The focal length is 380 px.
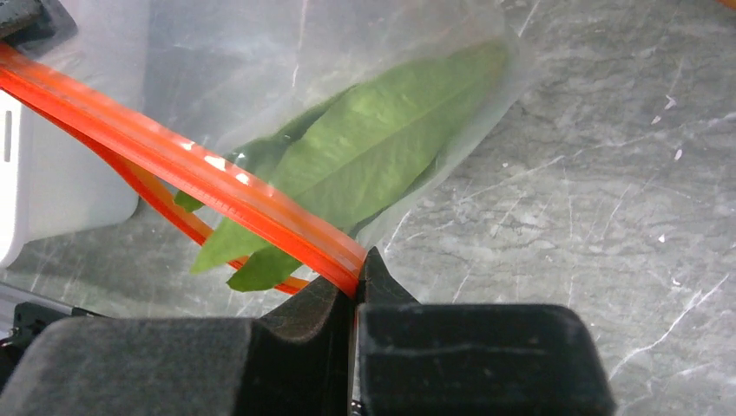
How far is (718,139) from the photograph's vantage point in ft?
0.93

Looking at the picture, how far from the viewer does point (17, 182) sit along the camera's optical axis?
0.28m

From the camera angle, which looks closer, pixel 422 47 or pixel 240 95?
pixel 422 47

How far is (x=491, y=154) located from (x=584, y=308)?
0.15m

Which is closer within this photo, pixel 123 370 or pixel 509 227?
pixel 123 370

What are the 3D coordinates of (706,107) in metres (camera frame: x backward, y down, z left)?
(-0.286, -0.076, -0.255)

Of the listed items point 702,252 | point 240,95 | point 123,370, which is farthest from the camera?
point 240,95

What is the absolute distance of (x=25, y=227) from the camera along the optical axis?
0.29 meters

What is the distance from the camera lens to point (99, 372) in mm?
31

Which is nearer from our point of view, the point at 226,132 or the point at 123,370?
the point at 123,370

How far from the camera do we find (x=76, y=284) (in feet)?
1.51

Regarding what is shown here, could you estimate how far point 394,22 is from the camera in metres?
0.34

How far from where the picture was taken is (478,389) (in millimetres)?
29

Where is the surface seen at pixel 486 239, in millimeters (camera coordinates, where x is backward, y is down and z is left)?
(-332, 29, -99)

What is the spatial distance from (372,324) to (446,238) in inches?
12.38

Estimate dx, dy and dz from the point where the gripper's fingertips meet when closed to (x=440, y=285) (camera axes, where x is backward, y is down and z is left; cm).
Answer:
(-19.5, 5.4, -6.6)

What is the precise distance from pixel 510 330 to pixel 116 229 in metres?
0.51

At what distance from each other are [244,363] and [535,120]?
33.2 centimetres

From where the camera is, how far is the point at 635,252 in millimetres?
303

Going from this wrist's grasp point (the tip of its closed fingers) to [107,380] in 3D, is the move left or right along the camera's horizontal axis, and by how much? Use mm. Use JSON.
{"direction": "left", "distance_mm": 16}

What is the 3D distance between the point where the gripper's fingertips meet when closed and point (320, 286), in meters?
0.05

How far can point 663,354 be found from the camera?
0.30m

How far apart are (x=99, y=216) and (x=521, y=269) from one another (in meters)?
0.41

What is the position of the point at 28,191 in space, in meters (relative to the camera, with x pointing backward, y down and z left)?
(-0.284, -0.012, 0.264)

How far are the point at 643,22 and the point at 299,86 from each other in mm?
297

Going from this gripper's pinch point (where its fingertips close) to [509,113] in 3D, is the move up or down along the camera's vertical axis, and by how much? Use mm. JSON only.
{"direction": "up", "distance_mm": 99}

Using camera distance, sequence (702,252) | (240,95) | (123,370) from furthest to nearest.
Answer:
(240,95) → (702,252) → (123,370)
